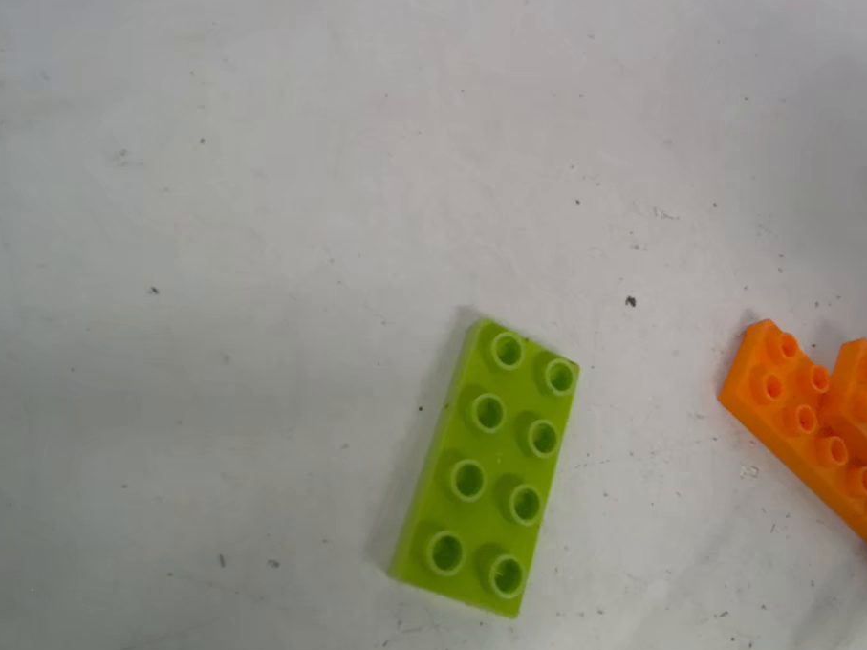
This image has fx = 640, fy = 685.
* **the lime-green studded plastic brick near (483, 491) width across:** 3.2 cm.
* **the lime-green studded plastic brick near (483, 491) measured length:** 6.1 cm.
